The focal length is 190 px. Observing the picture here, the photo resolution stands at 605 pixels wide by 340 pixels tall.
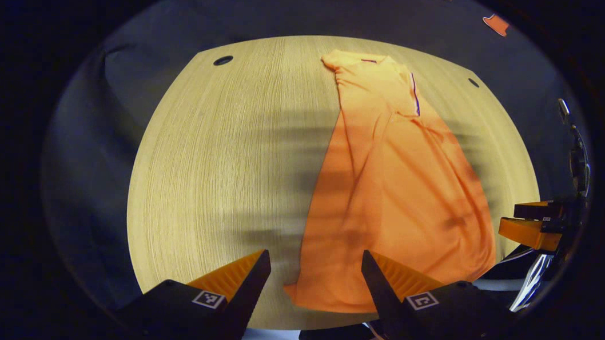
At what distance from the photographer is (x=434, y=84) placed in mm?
360

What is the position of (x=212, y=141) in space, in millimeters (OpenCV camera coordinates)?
(-155, -57, 285)

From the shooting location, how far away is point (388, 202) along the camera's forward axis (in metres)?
0.224

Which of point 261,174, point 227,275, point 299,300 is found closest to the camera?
point 227,275

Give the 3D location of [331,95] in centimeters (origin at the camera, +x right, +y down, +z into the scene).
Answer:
(5.3, -16.2, 32.0)

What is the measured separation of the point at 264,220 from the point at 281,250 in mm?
50

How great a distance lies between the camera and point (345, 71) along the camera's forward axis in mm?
339

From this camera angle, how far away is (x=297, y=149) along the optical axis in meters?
0.274

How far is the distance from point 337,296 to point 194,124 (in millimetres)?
399

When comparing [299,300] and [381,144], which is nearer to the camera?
[299,300]

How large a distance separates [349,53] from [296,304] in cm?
61.1

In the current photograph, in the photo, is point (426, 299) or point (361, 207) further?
point (361, 207)

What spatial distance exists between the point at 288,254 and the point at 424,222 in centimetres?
19.6

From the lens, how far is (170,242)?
0.699 ft

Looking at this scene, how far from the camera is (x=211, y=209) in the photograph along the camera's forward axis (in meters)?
0.238

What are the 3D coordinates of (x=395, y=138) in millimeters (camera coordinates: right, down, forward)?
(151, -61, 267)

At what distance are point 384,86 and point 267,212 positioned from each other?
0.349 meters

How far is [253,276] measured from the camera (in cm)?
10.3

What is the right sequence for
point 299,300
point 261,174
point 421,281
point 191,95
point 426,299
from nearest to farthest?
point 426,299, point 421,281, point 299,300, point 261,174, point 191,95

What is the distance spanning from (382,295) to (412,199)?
0.609ft

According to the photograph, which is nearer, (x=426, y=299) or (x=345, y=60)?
(x=426, y=299)

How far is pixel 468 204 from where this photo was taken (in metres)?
0.211

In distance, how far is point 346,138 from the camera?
274 mm
